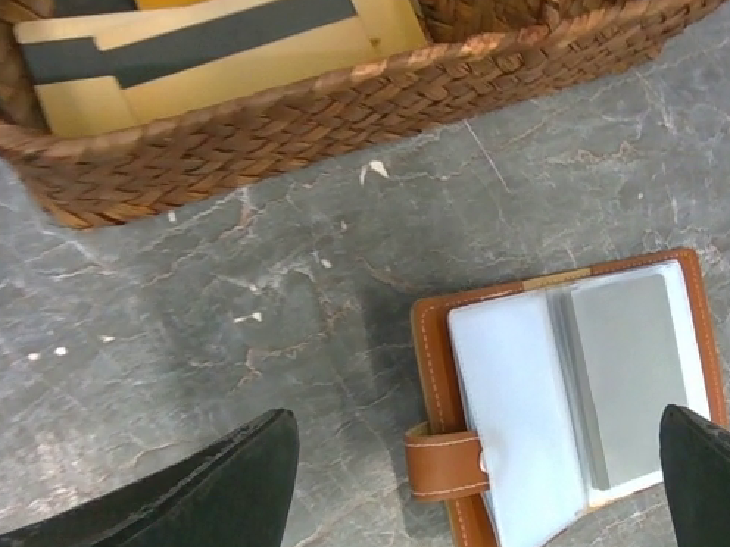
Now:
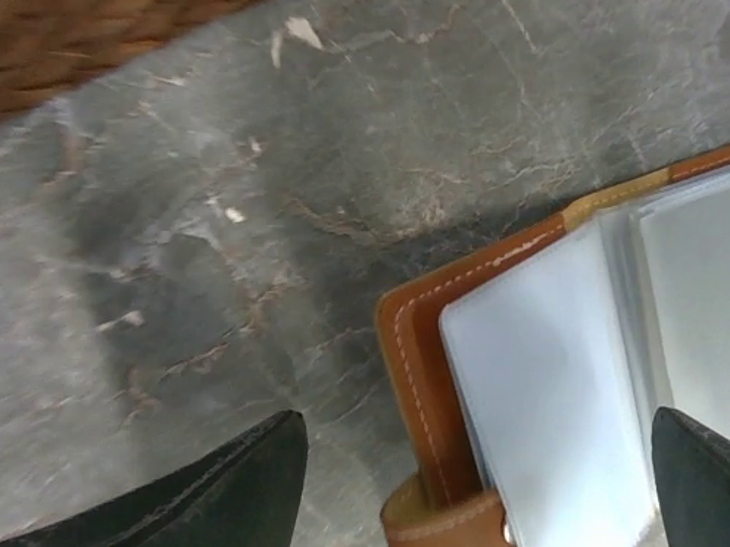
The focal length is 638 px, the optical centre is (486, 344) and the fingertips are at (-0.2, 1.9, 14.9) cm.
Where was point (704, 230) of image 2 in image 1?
[613, 304]
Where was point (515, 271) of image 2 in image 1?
[494, 302]
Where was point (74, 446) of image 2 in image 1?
[204, 395]
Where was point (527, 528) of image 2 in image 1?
[495, 465]
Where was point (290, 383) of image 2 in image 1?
[344, 374]
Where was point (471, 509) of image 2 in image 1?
[460, 438]
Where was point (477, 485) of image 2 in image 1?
[464, 428]
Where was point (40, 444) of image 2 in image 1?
[184, 390]
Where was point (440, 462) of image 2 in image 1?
[442, 411]
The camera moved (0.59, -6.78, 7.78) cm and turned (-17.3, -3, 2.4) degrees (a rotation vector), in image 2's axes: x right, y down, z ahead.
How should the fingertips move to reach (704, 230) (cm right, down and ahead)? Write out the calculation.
Match in image 1: (613, 304)
Lens distortion: small
Corrected for the turn = (613, 304) rotated by (17.3, 3, -2.4) degrees = (652, 92)
Disparity in y = 92 - 230 = -138 px
Pixels from centre = 92 - 344 = -252 px
Depth = (focal length · move down - pixels from centre · move ahead) / disparity = (638 · (-6.78) - (-252) · 7.78) / (-138) = (-4325.64 - (-1960.56)) / (-138) = -2365.08 / (-138) = 17.1 cm
Right of the camera = (x - centre x) · depth / focal length = (704 - 486) · 17.1 / 638 = 5.8 cm
Down from the camera = (y - centre y) · depth / focal length = (230 - 344) · 17.1 / 638 = -3.1 cm
Offset = (right, down, depth) - fingertips = (5.8, -3.1, 17.1) - (-0.2, 1.9, 14.9) = (6.0, -5.0, 2.2) cm
Between the fingers? no
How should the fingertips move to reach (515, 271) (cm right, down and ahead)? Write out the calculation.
Match in image 1: (494, 302)
Lens distortion: small
Corrected for the turn = (494, 302) rotated by (17.3, 3, -2.4) degrees = (523, 97)
Disparity in y = 97 - 271 = -174 px
Pixels from centre = 97 - 344 = -247 px
Depth = (focal length · move down - pixels from centre · move ahead) / disparity = (638 · (-6.78) - (-247) · 7.78) / (-174) = (-4325.64 - (-1921.66)) / (-174) = -2403.98 / (-174) = 13.8 cm
Right of the camera = (x - centre x) · depth / focal length = (515 - 486) · 13.8 / 638 = 0.6 cm
Down from the camera = (y - centre y) · depth / focal length = (271 - 344) · 13.8 / 638 = -1.6 cm
Offset = (right, down, depth) - fingertips = (0.6, -1.6, 13.8) - (-0.2, 1.9, 14.9) = (0.8, -3.5, -1.1) cm
Between the fingers? no
